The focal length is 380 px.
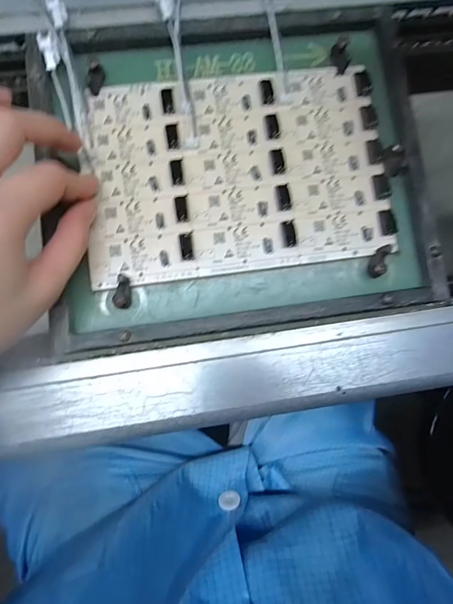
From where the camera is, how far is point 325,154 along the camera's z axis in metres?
0.247

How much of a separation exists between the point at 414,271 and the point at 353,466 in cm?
26.6

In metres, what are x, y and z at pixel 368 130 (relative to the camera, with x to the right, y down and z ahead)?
(0.095, -0.115, 0.250)

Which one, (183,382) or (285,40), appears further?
(285,40)

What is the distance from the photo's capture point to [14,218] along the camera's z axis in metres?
0.167

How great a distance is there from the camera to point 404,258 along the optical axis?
0.801 feet

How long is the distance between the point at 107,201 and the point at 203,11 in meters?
0.141

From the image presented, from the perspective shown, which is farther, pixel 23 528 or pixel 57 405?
pixel 23 528

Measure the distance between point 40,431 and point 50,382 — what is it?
1.05 inches

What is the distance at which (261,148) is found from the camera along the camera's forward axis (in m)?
0.244

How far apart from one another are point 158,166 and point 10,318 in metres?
0.126

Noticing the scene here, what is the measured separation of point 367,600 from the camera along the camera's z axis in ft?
0.777

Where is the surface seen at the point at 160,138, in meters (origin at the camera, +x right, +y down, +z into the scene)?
(-0.042, -0.105, 0.241)

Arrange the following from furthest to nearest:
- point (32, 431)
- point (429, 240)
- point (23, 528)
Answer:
point (23, 528)
point (429, 240)
point (32, 431)

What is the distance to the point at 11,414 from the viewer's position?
0.214 meters

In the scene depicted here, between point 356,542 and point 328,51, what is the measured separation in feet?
1.107

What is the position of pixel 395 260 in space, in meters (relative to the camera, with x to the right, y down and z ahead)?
(0.110, -0.027, 0.246)

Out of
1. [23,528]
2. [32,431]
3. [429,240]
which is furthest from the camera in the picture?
[23,528]

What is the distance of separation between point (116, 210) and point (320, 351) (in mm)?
153

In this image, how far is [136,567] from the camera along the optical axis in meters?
0.262

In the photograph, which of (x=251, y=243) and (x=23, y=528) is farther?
(x=23, y=528)

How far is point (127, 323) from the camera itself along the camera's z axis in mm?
233

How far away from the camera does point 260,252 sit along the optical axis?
239 millimetres
